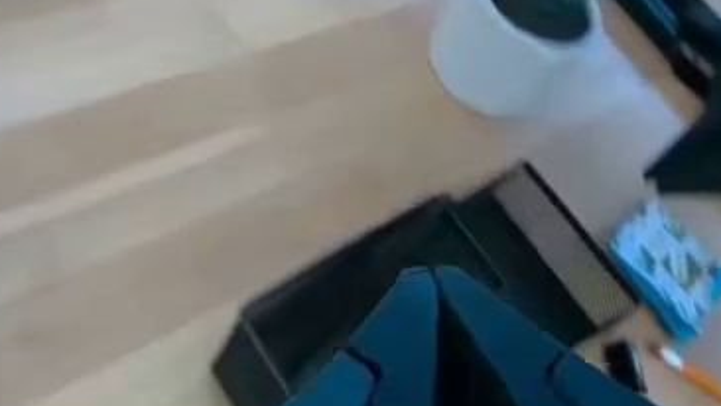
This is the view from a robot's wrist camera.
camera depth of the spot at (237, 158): 37 cm.
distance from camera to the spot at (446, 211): 39 cm.
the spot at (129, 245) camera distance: 33 cm.
